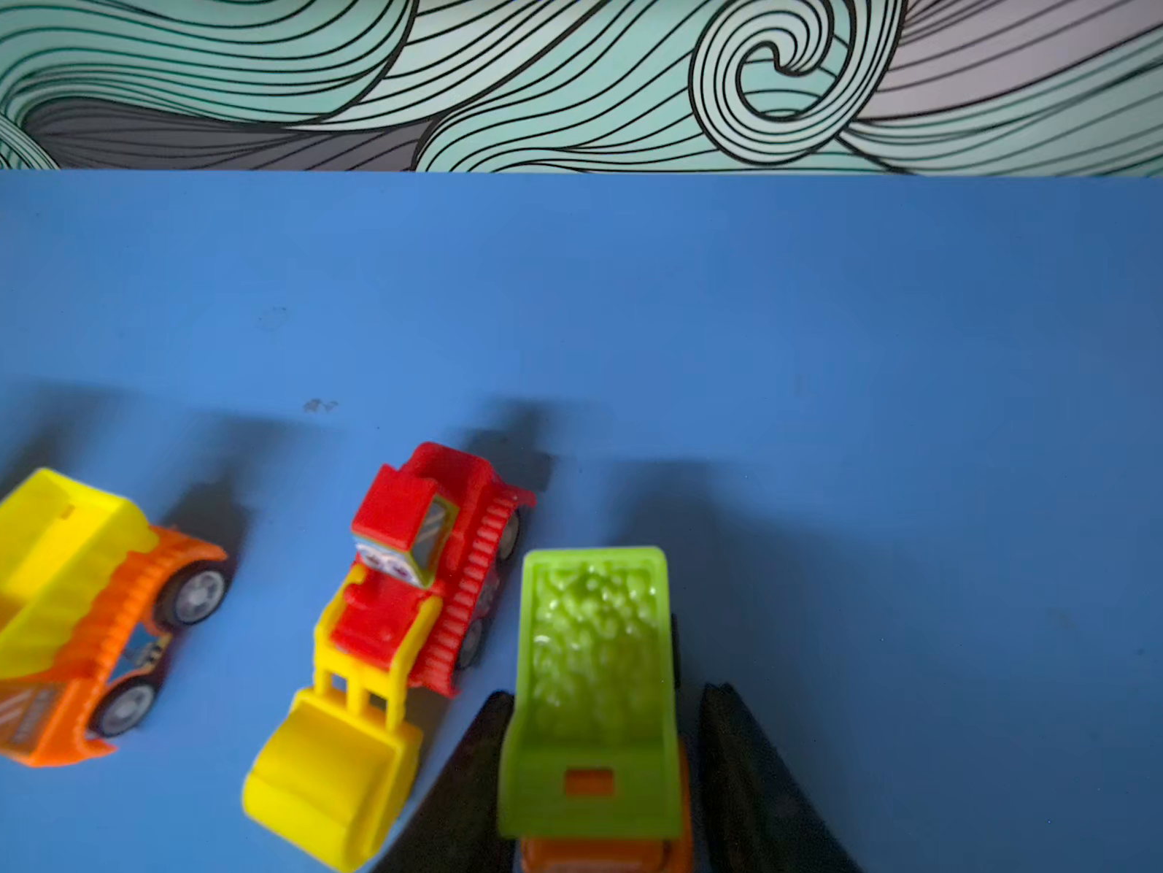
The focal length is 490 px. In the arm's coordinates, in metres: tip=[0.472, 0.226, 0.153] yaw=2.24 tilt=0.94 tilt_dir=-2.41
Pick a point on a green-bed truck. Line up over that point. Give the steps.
Green-bed truck: at (594, 668)
Spot straight below the gripper: (603, 712)
Offset right in the picture ≈ 0.001 m
Offset up in the picture ≈ 0.006 m
Picture right, in the arm's axes = (cos(yaw), sin(yaw)) = (cos(2.24), sin(2.24)) = (-0.620, 0.784)
Picture up, in the arm's axes = (-sin(yaw), cos(yaw)) = (-0.784, -0.620)
Move = offset right × picture right + offset up × picture up = 0.001 × (-0.620, 0.784) + 0.006 × (-0.784, -0.620) = (-0.005, -0.003) m
Goal = tip + move = (0.472, 0.226) + (-0.005, -0.003) = (0.467, 0.223) m
Length of the move = √((-0.005)² + (-0.003)²) = 0.006 m
Already lined up (within 0.02 m)? 0.006 < 0.02, so yes
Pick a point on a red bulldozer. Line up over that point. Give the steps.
Red bulldozer: at (419, 560)
Spot straight below the gripper: (603, 712)
Offset right in the picture ≈ -0.033 m
Offset up in the picture ≈ 0.023 m
Picture right, in the arm's axes = (cos(yaw), sin(yaw)) = (cos(2.24), sin(2.24)) = (-0.620, 0.784)
Picture up, in the arm's axes = (-sin(yaw), cos(yaw)) = (-0.784, -0.620)
Move = offset right × picture right + offset up × picture up = -0.033 × (-0.620, 0.784) + 0.023 × (-0.784, -0.620) = (0.002, -0.040) m
Goal = tip + move = (0.472, 0.226) + (0.002, -0.040) = (0.474, 0.186) m
Length of the move = √(0.002² + (-0.040)²) = 0.040 m
Already lined up (within 0.02 m)? 0.040 ≥ 0.02, so no
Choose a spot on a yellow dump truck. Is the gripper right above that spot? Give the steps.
Yellow dump truck: at (26, 614)
Spot straight below the gripper: (603, 712)
Offset right in the picture ≈ -0.103 m
Offset up in the picture ≈ 0.014 m
Picture right, in the arm's axes = (cos(yaw), sin(yaw)) = (cos(2.24), sin(2.24)) = (-0.620, 0.784)
Picture up, in the arm's axes = (-sin(yaw), cos(yaw)) = (-0.784, -0.620)
Move = offset right × picture right + offset up × picture up = -0.103 × (-0.620, 0.784) + 0.014 × (-0.784, -0.620) = (0.053, -0.089) m
Goal = tip + move = (0.472, 0.226) + (0.053, -0.089) = (0.525, 0.137) m
Length of the move = √(0.053² + (-0.089)²) = 0.104 m
Lined up (within 0.02 m)? 0.104 ≥ 0.02, so no
